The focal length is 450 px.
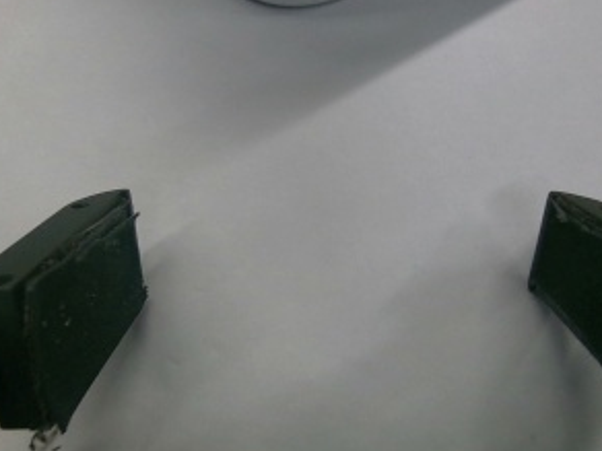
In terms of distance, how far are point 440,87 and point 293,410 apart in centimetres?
9.0

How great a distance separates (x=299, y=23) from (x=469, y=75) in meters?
0.051

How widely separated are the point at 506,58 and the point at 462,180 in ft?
0.143

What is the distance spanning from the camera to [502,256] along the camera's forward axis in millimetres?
101

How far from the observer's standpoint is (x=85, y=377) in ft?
0.224

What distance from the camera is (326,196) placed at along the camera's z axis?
0.108 m

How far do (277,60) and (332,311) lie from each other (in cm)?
7.3

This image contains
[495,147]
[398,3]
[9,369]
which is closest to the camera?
[9,369]

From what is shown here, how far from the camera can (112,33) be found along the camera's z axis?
0.131m

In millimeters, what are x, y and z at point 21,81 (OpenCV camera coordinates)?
(-78, -40, 124)

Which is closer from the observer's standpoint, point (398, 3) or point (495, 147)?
point (495, 147)

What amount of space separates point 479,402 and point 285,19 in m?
0.113

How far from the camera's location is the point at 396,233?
0.340 ft

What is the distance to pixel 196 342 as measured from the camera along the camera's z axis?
0.307ft

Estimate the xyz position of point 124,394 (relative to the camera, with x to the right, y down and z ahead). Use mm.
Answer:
(-35, 34, 90)

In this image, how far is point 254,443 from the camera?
86 mm

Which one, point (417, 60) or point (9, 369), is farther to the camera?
point (417, 60)

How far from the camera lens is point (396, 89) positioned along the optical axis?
121 millimetres

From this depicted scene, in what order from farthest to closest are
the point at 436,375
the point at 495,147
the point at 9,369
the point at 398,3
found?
the point at 398,3 > the point at 495,147 > the point at 436,375 > the point at 9,369

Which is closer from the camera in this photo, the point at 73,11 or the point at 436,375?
the point at 436,375

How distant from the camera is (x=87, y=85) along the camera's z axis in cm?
12.3

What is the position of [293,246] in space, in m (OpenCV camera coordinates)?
(-0.002, 0.005, 0.103)

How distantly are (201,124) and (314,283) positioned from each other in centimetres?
5.2
